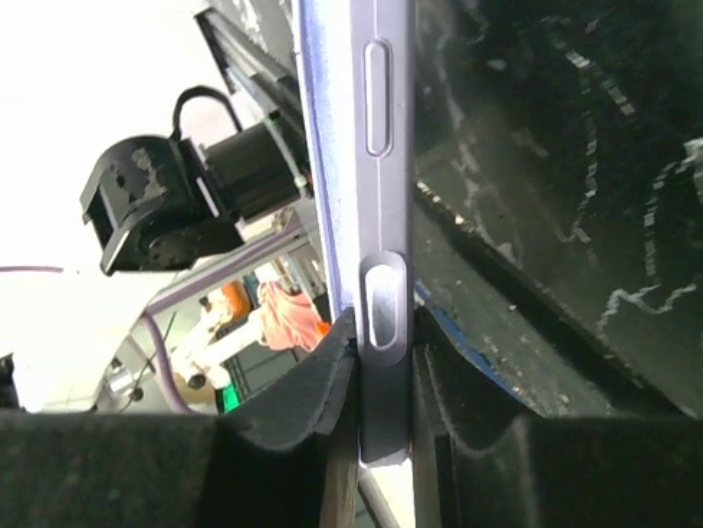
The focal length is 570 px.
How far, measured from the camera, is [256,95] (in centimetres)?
51.4

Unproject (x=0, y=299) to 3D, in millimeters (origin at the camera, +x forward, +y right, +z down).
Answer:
(662, -394, 40)

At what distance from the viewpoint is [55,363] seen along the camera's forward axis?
45.2cm

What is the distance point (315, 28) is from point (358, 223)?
0.06 metres

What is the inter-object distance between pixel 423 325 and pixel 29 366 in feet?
1.48

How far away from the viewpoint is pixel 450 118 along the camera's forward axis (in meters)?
0.15

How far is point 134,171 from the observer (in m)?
0.37

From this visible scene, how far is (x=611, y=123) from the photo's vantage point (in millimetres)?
92

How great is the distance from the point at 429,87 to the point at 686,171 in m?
0.09

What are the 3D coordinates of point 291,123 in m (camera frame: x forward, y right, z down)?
(0.386, -0.041, -0.096)

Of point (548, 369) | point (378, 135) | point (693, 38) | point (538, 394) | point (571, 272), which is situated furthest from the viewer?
point (538, 394)

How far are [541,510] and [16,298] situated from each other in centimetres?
74.9

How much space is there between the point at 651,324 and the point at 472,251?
0.10 m

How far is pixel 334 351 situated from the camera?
0.11 meters

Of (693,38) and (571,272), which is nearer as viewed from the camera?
(693,38)

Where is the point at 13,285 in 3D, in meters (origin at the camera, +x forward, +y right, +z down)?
(0.660, -0.379, 0.024)

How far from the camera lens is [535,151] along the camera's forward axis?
0.12 metres

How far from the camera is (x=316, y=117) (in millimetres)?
148

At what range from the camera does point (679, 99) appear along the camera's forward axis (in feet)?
0.25

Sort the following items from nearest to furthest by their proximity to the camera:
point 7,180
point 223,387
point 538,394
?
point 538,394
point 7,180
point 223,387

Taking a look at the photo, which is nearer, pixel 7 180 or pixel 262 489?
pixel 262 489

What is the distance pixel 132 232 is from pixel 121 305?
9.2 cm

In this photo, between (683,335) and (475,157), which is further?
(475,157)
